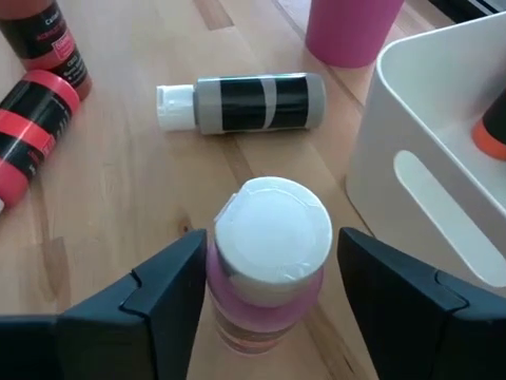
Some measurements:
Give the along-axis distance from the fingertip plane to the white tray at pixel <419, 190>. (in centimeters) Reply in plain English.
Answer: Looking down the gripper's axis, the fingertips are behind the white tray at pixel <419, 190> by 3.4 centimeters.
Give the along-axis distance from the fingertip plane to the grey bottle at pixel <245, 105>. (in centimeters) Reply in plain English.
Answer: Looking down the gripper's axis, the fingertips are behind the grey bottle at pixel <245, 105> by 10.4 centimeters.
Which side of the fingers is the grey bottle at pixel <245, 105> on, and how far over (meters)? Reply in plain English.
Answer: The lateral offset of the grey bottle at pixel <245, 105> from the gripper fingertips is 0.012 meters to the left.
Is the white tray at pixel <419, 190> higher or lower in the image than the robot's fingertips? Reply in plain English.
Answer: The white tray at pixel <419, 190> is higher in the image.
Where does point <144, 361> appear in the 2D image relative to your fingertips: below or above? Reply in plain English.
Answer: Point <144, 361> appears below the fingertips in the 2D image.
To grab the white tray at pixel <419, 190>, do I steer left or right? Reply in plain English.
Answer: In this image, the white tray at pixel <419, 190> sits on the gripper's right.
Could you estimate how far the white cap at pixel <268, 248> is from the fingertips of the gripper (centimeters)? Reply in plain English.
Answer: The white cap at pixel <268, 248> is located 2.7 centimeters from the end effector's fingertips.
